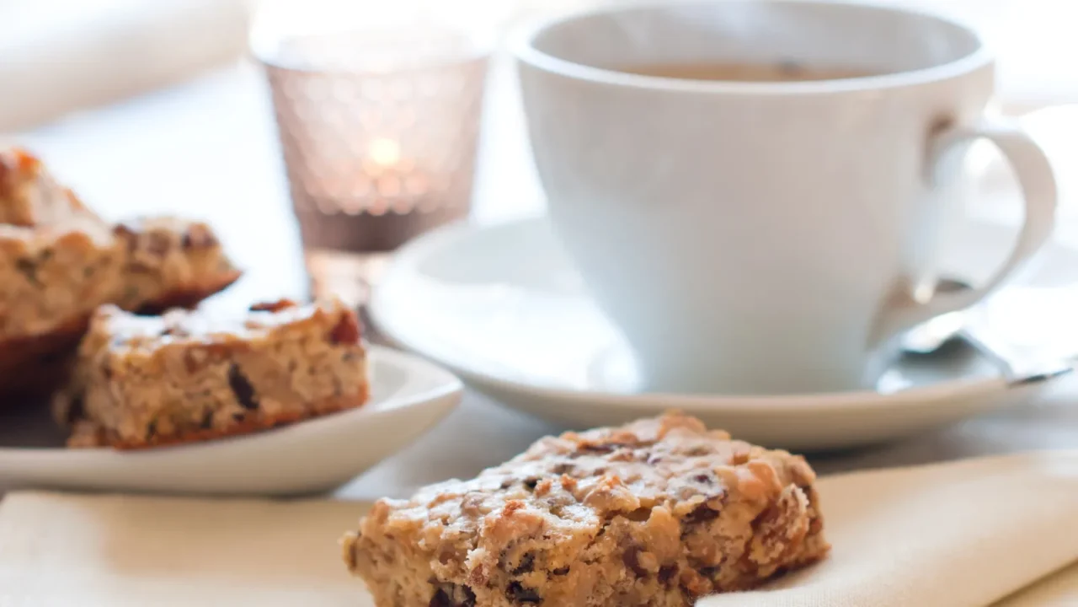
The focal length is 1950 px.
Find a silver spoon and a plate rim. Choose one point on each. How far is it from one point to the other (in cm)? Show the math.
Silver spoon: at (982, 341), depth ≈ 42.0 cm
Plate rim: at (653, 398), depth ≈ 36.8 cm
Offset across the image ≈ 7.5 cm
Depth offset = 42.0 - 36.8 = 5.2 cm
Straight-line distance = √(offset across the image² + depth offset²) = √(7.5² + 5.2²) = 9.1 cm
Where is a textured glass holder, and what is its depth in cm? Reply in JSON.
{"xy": [377, 131], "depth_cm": 48.1}
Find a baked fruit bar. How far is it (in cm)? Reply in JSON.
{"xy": [596, 522], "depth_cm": 30.7}
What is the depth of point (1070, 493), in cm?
34.2
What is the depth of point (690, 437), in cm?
33.7
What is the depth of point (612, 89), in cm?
38.9
